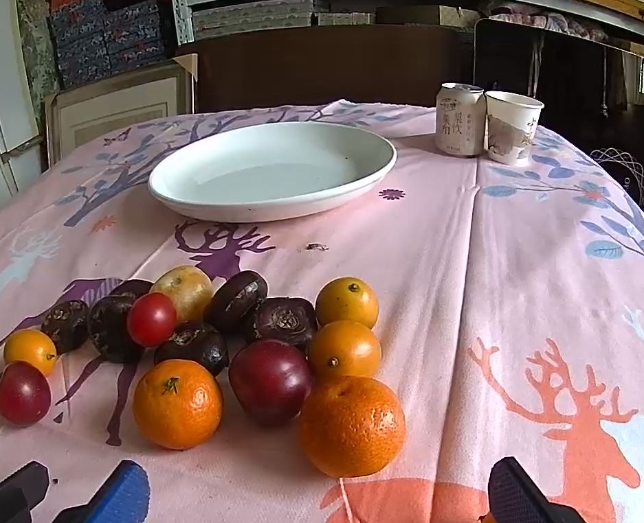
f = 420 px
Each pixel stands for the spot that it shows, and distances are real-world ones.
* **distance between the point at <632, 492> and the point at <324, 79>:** 130.8 centimetres
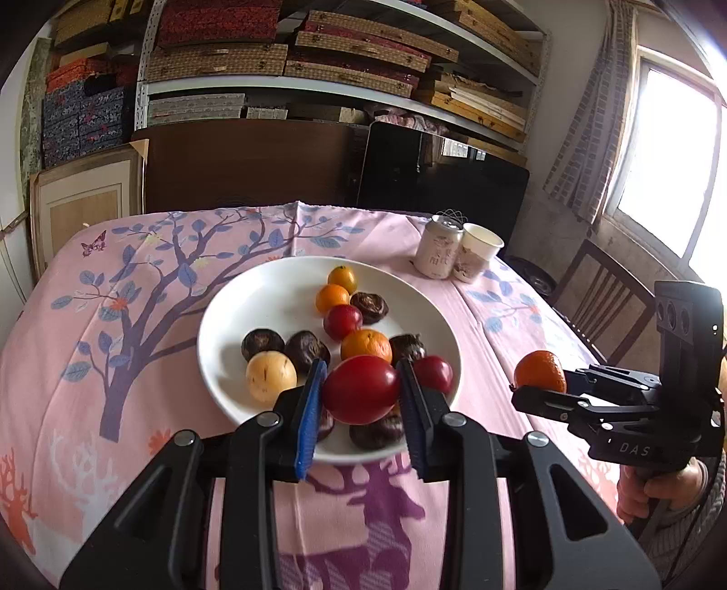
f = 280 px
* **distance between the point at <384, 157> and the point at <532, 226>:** 100.0 centimetres
